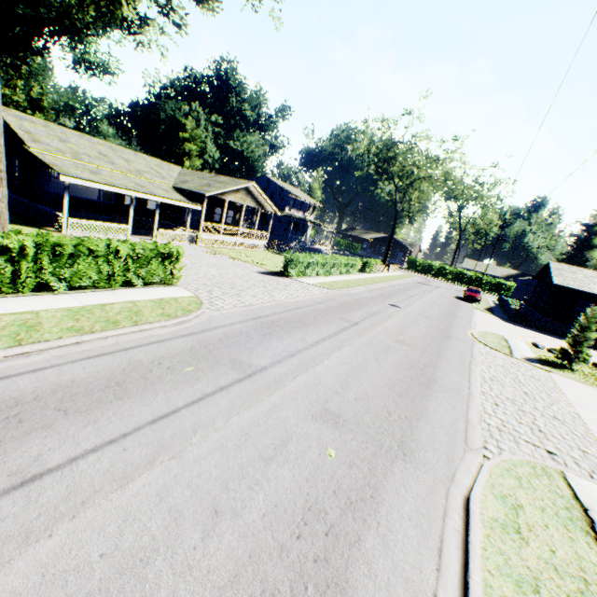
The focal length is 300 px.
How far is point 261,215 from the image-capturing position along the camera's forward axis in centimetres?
4438

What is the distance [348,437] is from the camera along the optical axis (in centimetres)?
638

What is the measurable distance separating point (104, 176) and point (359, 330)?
65.1 ft

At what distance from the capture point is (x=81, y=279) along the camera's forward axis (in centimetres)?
1030

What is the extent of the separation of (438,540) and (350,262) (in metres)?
27.7

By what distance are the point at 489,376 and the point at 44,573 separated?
13747 millimetres

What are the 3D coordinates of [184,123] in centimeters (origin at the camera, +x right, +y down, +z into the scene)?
(-1860, -2847, 4859)

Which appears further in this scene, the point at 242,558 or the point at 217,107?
the point at 217,107

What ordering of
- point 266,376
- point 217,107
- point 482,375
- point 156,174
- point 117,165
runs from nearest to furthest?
point 266,376, point 482,375, point 117,165, point 156,174, point 217,107

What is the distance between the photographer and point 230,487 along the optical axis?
457cm

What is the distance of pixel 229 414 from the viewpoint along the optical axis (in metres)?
6.16

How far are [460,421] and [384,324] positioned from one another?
8294 millimetres

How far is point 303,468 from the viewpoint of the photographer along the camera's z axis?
17.3 ft

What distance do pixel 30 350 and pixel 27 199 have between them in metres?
20.2

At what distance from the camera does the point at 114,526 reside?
3676 mm

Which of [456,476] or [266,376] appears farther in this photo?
[266,376]

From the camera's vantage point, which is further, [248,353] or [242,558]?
[248,353]

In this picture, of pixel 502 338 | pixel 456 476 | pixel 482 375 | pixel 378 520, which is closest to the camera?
pixel 378 520

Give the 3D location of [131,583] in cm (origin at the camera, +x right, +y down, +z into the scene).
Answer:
(-179, 305, 320)

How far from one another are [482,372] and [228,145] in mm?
61553

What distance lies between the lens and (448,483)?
19.0 ft

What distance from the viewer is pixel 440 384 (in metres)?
10.2

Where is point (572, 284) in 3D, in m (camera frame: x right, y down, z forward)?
(25.64, -1.27, 27.95)
